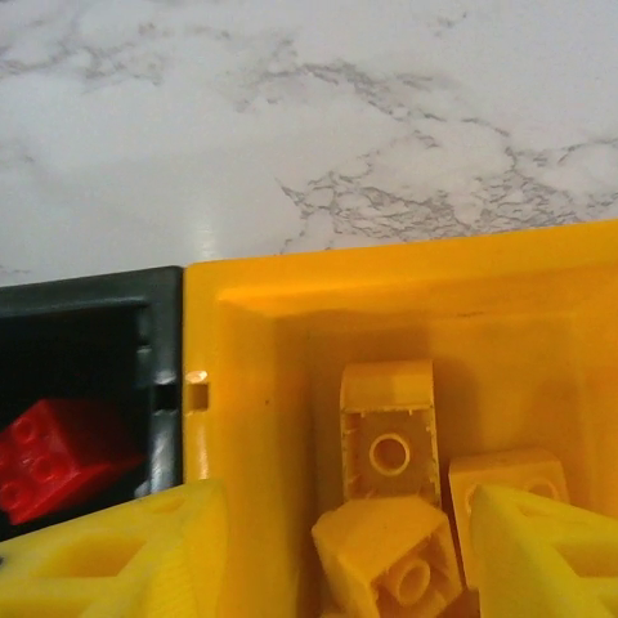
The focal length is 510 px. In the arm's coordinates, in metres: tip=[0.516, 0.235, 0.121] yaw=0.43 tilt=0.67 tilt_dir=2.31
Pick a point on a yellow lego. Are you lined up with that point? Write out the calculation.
Yellow lego: at (386, 547)
Going straight down, the gripper lands at: (407, 468)
Gap right in the picture ≈ -0.004 m
Gap up in the picture ≈ -0.020 m
Picture right, in the arm's axes = (cos(yaw), sin(yaw)) = (cos(0.43), sin(0.43)) = (0.909, 0.417)
Picture up, in the arm's axes = (-sin(yaw), cos(yaw)) = (-0.417, 0.909)
Move = gap right * picture right + gap up * picture up = -0.004 * (0.909, 0.417) + (-0.020) * (-0.417, 0.909) = (0.005, -0.020) m
New position = tip + move = (0.516, 0.235) + (0.005, -0.020) = (0.521, 0.215) m
Length of the move = sqrt(0.005^2 + (-0.020)^2) = 0.021 m
Lined up (within 0.02 m)? 0.021 >= 0.02, so no
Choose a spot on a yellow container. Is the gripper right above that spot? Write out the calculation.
Yellow container: at (567, 337)
Going straight down, the gripper lands at: (407, 468)
Gap right in the picture ≈ 0.055 m
Gap up in the picture ≈ 0.044 m
Picture right, in the arm's axes = (cos(yaw), sin(yaw)) = (cos(0.43), sin(0.43)) = (0.909, 0.417)
Picture up, in the arm's axes = (-sin(yaw), cos(yaw)) = (-0.417, 0.909)
Move = gap right * picture right + gap up * picture up = 0.055 * (0.909, 0.417) + 0.044 * (-0.417, 0.909) = (0.032, 0.063) m
New position = tip + move = (0.516, 0.235) + (0.032, 0.063) = (0.548, 0.298) m
Length of the move = sqrt(0.032^2 + 0.063^2) = 0.071 m
Lined up (within 0.02 m)? 0.071 >= 0.02, so no
